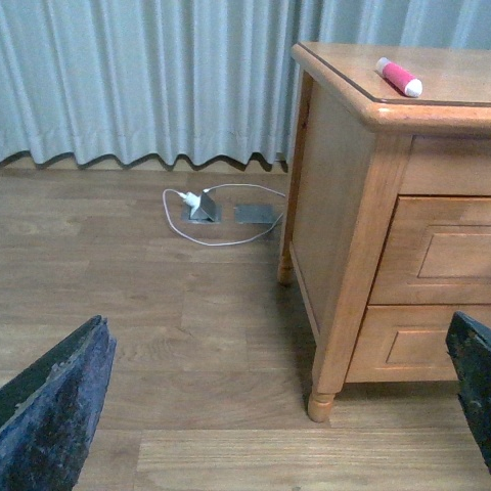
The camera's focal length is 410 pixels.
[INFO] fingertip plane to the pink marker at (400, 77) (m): 0.338
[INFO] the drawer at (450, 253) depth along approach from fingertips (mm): 320
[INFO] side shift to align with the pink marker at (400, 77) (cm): right: 14.9
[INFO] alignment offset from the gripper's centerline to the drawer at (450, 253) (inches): right: 9.3 / down: 6.4
